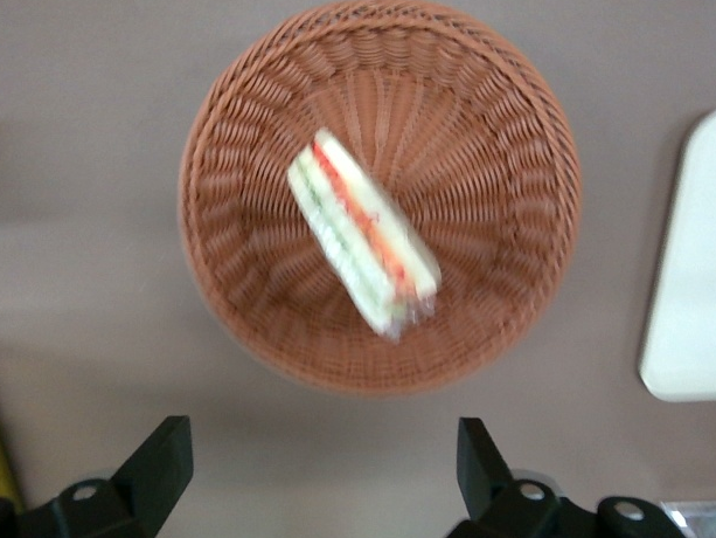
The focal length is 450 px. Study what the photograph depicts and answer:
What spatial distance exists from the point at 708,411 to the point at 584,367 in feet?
0.474

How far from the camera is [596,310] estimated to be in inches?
16.43

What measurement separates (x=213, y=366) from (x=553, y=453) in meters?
0.362

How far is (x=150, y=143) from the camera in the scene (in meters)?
0.370

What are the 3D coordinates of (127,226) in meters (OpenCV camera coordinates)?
(-0.199, -0.037, 0.392)

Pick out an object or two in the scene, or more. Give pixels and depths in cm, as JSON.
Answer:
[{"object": "basket", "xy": [243, 330], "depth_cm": 36.4}, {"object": "sandwich", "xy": [362, 235], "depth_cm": 29.4}]

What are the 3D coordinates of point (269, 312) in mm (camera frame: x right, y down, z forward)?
(-76, 38, 388)

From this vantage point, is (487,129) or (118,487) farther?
(487,129)

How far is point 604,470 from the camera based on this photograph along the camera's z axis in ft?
1.566

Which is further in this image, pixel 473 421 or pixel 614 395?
pixel 614 395

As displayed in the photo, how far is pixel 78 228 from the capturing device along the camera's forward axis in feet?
1.288

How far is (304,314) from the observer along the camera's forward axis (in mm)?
404

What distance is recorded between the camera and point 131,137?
369 millimetres

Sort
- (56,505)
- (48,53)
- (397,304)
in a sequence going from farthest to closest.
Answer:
1. (48,53)
2. (397,304)
3. (56,505)

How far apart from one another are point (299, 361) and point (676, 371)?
36.6 cm

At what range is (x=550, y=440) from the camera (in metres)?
0.465

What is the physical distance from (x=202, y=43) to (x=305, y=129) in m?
0.099

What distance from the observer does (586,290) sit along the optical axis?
16.17 inches
